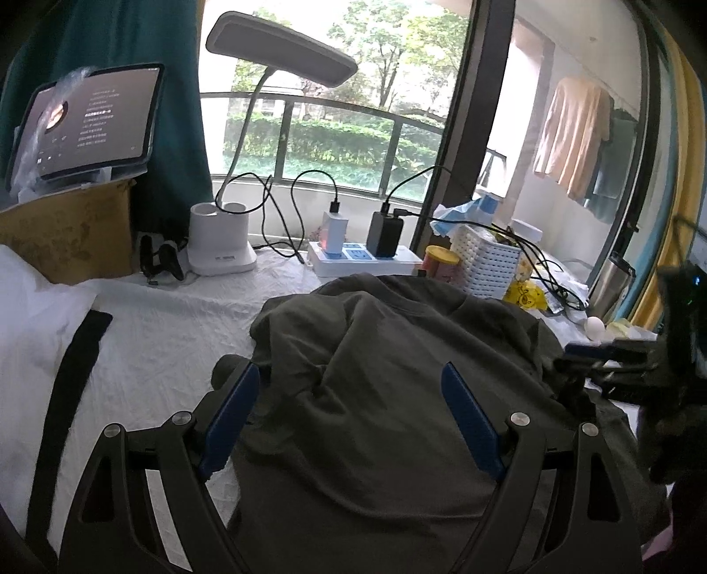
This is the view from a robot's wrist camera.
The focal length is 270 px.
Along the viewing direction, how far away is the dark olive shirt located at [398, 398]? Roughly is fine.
24 cm.
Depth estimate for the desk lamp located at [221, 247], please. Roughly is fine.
36 cm.
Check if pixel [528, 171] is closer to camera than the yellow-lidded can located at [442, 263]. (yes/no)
No.
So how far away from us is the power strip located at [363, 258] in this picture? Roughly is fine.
42 cm.
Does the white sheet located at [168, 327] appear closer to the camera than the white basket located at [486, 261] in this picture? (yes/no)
Yes.
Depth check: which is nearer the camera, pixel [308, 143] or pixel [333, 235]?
Pixel [333, 235].
